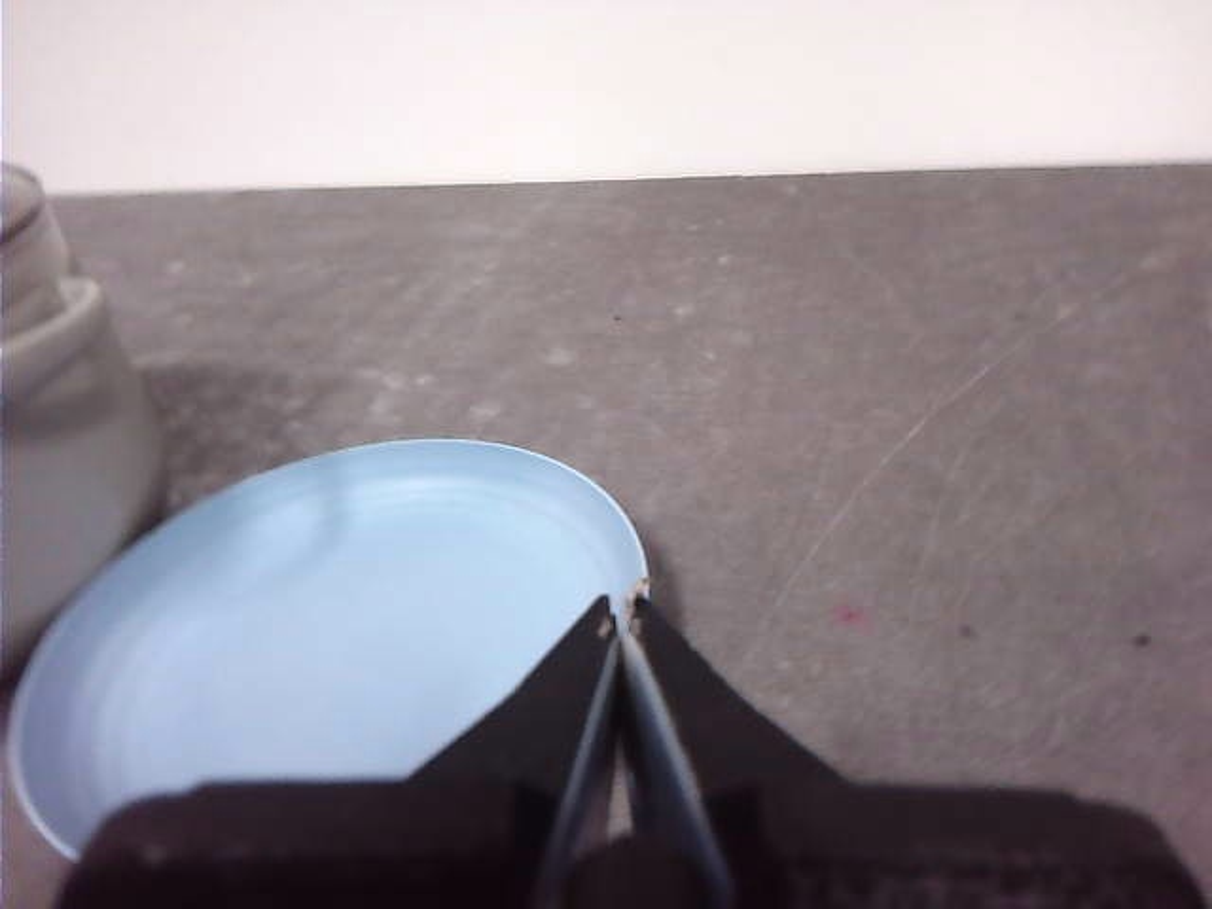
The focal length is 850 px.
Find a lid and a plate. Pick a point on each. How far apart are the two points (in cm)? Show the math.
Lid: at (23, 190), depth: about 32.1 cm
Plate: at (334, 614), depth: about 31.6 cm
Gap in the image plane: about 19.8 cm
Depth gap = 32.1 - 31.6 = 0.5 cm
Distance = sqrt(gap in the image plane^2 + depth gap^2) = sqrt(19.8^2 + 0.5^2) = 19.8 cm
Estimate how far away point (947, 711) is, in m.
0.259
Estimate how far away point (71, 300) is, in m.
0.283
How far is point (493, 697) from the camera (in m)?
0.276
